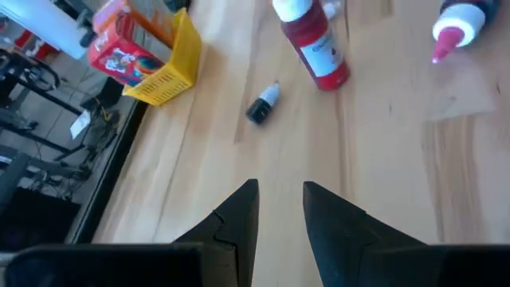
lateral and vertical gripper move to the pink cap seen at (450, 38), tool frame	right 0.125m / up 0.065m
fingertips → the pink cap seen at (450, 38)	0.171m
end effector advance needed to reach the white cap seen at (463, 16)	0.097m
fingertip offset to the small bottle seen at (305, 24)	right 0.026m / up 0.075m / forward 0.116m
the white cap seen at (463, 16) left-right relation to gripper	right
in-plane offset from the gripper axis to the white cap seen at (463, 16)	right 0.130m / up 0.079m
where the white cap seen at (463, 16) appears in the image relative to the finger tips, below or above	above
